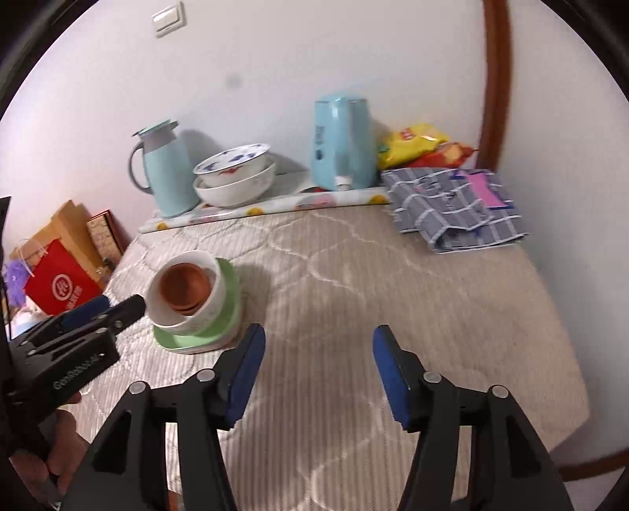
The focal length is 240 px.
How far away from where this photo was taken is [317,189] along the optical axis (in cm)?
52.5

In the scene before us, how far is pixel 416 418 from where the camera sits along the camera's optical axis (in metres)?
0.063

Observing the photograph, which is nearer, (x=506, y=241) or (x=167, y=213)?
(x=506, y=241)

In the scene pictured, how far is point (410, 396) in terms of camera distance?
0.230 feet

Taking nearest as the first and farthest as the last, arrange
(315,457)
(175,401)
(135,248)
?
(175,401)
(315,457)
(135,248)

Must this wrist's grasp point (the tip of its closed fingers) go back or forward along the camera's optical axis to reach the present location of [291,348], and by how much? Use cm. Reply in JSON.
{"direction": "forward", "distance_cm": 15.7}

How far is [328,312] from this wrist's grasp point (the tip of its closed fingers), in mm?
189

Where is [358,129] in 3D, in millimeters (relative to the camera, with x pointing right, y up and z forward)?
(74, 266, 405)

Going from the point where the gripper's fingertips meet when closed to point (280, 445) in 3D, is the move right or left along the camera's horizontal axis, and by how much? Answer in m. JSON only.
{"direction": "left", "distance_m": 0.043}

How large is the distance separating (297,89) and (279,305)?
19.10 inches

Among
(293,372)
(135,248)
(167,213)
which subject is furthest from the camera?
(167,213)

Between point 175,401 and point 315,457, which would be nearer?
point 175,401

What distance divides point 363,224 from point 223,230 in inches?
10.88

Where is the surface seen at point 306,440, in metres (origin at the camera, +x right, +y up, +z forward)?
(-0.014, -0.182, 0.209)

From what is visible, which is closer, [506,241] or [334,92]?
[506,241]

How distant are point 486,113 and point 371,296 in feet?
2.001

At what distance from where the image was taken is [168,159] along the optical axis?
43.6 cm

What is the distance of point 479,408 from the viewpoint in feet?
0.200

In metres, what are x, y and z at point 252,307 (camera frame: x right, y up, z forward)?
(-0.096, -0.056, 0.332)

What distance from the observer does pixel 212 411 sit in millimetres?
63

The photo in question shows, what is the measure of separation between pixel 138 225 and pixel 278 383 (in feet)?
2.637

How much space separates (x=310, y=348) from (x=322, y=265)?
0.453 ft

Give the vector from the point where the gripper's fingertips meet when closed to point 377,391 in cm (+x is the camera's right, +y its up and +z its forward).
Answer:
(6.4, -10.0, 11.0)

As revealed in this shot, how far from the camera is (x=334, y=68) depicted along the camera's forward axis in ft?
1.363

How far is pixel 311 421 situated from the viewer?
224 mm

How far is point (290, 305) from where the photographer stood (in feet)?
1.079

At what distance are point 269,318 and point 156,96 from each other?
638 mm
